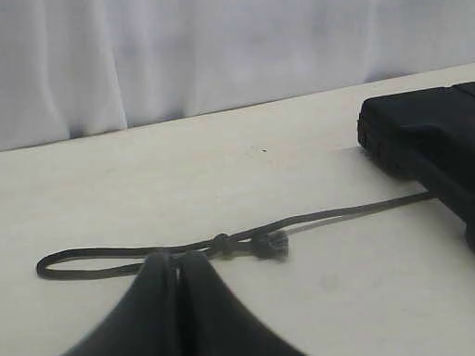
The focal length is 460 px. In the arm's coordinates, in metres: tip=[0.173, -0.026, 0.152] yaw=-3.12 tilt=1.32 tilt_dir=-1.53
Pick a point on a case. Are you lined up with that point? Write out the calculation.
Case: at (430, 135)
Where the gripper would land if lowered vertically: below the picture
Gap right in the picture ~ 0.229 m
Gap up in the picture ~ 0.303 m
Picture right, in the arm's axes = (cos(yaw), sin(yaw)) = (cos(-3.12), sin(-3.12)) = (-1.000, -0.022)
Picture up, in the arm's axes = (-sin(yaw), cos(yaw)) = (0.022, -1.000)
Move = gap right * picture right + gap up * picture up = 0.229 * (-1.000, -0.022) + 0.303 * (0.022, -1.000) = (-0.222, -0.308) m
Goal = tip + move = (0.173, -0.026) + (-0.222, -0.308) = (-0.049, -0.334) m
Length of the move = sqrt((-0.222)**2 + (-0.308)**2) = 0.380 m
Lined up (within 0.02 m)? 0.380 >= 0.02, so no
